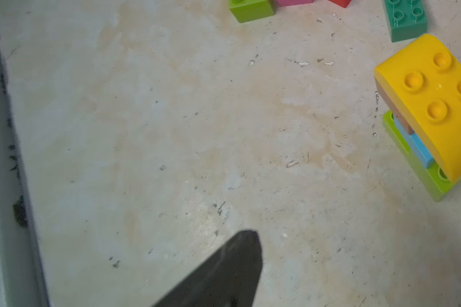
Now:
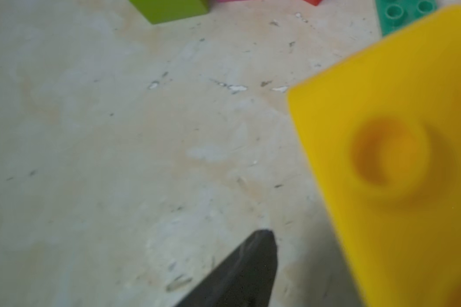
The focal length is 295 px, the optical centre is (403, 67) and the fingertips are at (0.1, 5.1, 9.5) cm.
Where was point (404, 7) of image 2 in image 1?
[404, 11]
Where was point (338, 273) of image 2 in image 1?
[373, 157]
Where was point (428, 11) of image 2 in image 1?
[418, 14]
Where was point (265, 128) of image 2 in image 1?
[324, 86]
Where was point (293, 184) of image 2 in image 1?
[344, 116]
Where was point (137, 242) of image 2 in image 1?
[265, 146]
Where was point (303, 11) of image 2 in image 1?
[337, 11]
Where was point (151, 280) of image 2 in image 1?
[277, 163]
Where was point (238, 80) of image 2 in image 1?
[303, 58]
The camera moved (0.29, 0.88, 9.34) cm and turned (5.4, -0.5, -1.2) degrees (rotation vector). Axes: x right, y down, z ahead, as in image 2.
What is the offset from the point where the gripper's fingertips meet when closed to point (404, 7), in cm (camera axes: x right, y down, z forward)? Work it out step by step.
In image 1: (404, 11)
Lens distortion: small, but non-square pixels can throw off triangulation
Depth ≈ 14.9 cm
Right of the camera ≈ 0.0 cm
Down from the camera ≈ -2.8 cm
From the fingertips = (right, down, depth) - fingertips = (0.0, -2.8, 14.9) - (0.1, 5.1, 9.5) = (-0.1, -7.9, 5.4) cm
Between the fingers? no
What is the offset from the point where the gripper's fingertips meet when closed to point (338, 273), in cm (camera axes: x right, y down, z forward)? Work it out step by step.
In image 1: (373, 157)
Lens distortion: small
Corrected for the turn = (373, 157) rotated by (-5.4, 0.5, 1.2) degrees = (372, 188)
Shift in y = 188 - 273 = -85 px
Pixels from centre = 188 - 67 = 121 px
Depth = (focal length * move down - pixels from centre * move ahead) / shift = (295 * 0.88 - 121 * 9.34) / (-85) = (259.6 - 1130.14) / (-85) = -870.54 / (-85) = 10.2 cm
Right of the camera ≈ -2.3 cm
Down from the camera ≈ 6.6 cm
From the fingertips = (right, down, depth) - fingertips = (-2.3, 6.6, 10.2) - (0.1, 5.1, 9.5) = (-2.4, 1.5, 0.7) cm
Between the fingers? maybe
